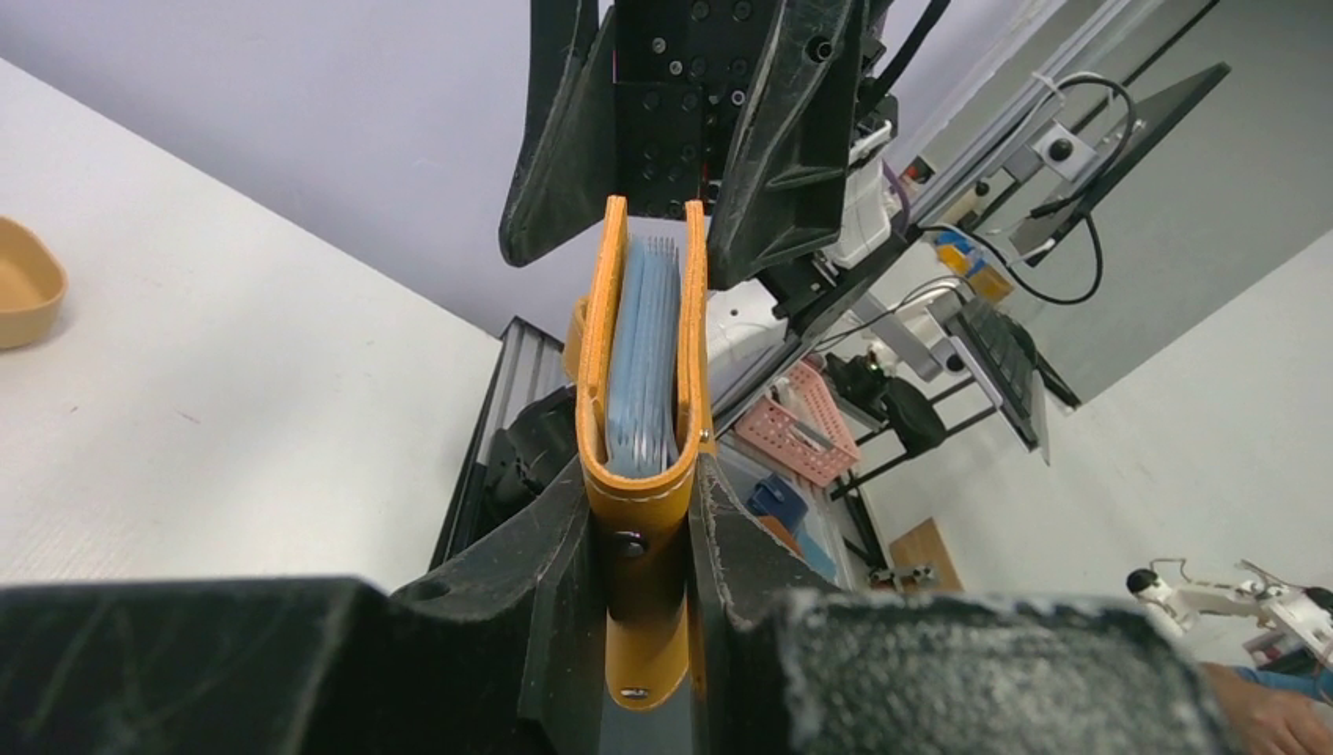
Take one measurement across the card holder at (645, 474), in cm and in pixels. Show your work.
True size ≈ 9.2 cm
Opposite edges: (637, 249), (656, 705)
Size in pixels = sqrt((656 - 637)^2 + (705 - 249)^2) = 456 px
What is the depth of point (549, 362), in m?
0.87
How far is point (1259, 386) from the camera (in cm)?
209.9
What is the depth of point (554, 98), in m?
0.22
